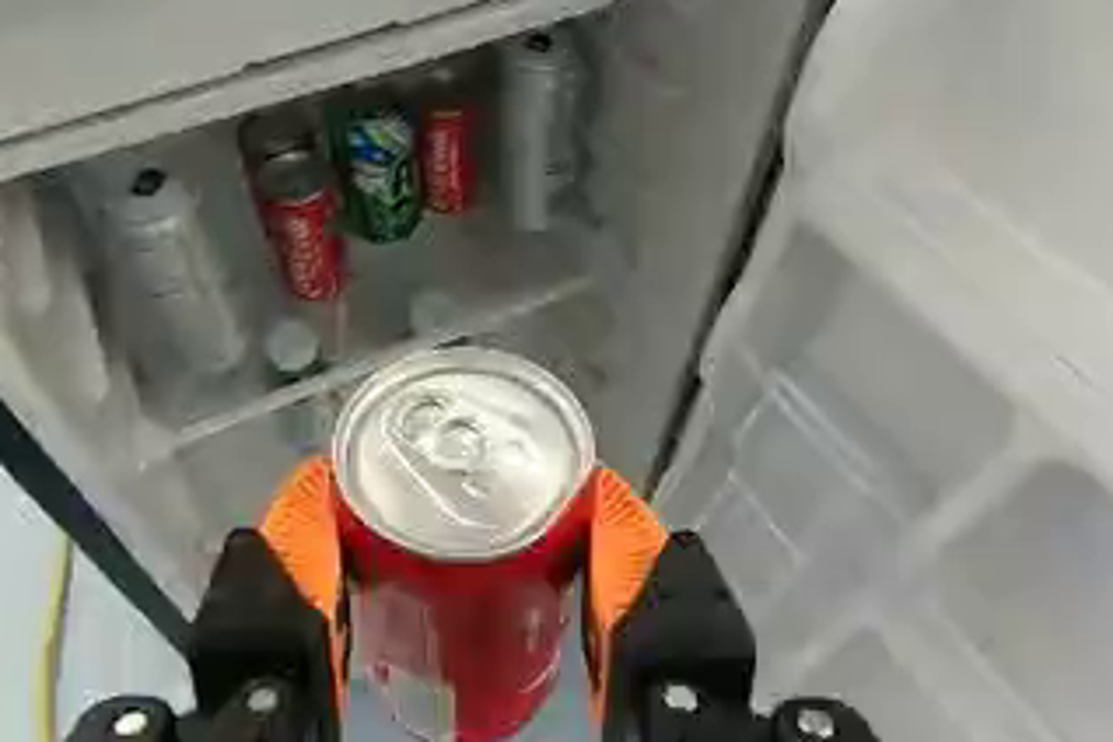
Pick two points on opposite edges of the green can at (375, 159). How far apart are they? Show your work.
Actual span ~ 10.8 cm
Endpoints: (369, 99), (384, 238)
Span in the image = sqrt((384 - 369)**2 + (238 - 99)**2) = 140 px
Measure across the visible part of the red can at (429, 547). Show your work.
Actual span ~ 4.7 cm
Endpoints: (344, 547), (582, 547)
Span in the image = 582 - 344 = 238 px
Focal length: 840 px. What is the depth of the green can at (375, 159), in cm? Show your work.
Distance from the camera = focal length * actual span / span in the image = 840 * 10.8 / 140 = 64.8 cm
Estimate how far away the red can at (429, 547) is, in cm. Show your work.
Distance from the camera = focal length * actual span / span in the image = 840 * 4.7 / 238 = 16.6 cm
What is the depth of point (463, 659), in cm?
18.1
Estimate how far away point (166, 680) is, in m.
0.857
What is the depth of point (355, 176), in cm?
62.1
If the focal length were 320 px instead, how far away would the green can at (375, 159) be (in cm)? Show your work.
Distance from the camera = focal length * actual span / span in the image = 320 * 10.8 / 140 = 24.7 cm
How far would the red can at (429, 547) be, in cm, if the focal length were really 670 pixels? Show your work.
Distance from the camera = focal length * actual span / span in the image = 670 * 4.7 / 238 = 13.2 cm
